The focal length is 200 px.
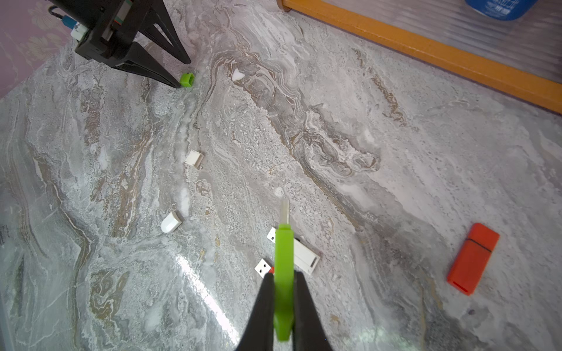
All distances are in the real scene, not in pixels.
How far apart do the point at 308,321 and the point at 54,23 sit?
69.2 cm

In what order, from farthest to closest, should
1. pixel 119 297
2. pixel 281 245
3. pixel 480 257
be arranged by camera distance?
pixel 119 297, pixel 480 257, pixel 281 245

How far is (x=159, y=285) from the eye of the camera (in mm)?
208

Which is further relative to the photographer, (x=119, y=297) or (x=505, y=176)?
(x=119, y=297)

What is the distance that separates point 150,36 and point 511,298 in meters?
0.469

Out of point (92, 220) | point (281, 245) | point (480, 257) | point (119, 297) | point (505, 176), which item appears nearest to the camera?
point (281, 245)

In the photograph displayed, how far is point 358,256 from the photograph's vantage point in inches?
7.19

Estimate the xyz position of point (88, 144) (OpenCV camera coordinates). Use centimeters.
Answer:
(-28.9, -3.8, 29.4)

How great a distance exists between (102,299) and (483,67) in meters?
0.460

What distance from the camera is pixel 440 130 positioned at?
0.207 meters

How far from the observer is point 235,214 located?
21.8cm

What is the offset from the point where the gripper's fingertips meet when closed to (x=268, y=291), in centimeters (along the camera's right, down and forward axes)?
(-0.6, -0.6, -1.6)

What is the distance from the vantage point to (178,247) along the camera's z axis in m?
0.217

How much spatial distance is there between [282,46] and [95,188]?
0.319 m

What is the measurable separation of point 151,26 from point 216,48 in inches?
3.41

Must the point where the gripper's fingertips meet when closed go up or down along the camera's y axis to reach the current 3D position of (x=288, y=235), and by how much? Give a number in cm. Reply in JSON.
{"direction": "up", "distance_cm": 2.4}

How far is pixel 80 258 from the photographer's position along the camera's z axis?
0.235 m

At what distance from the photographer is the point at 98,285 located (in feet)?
0.721

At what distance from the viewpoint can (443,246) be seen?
173 millimetres

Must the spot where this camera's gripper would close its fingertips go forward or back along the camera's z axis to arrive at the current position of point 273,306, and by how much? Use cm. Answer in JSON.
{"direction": "back", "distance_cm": 2.2}

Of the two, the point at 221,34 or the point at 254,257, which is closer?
the point at 254,257

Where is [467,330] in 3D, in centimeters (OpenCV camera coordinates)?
(14.5, 11.5, 15.3)

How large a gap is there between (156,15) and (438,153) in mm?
353

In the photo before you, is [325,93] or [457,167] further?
[325,93]

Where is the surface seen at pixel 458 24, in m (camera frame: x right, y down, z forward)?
(0.214, -0.166, 0.237)

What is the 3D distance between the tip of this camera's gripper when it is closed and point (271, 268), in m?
0.102

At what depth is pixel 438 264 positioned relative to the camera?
170 millimetres
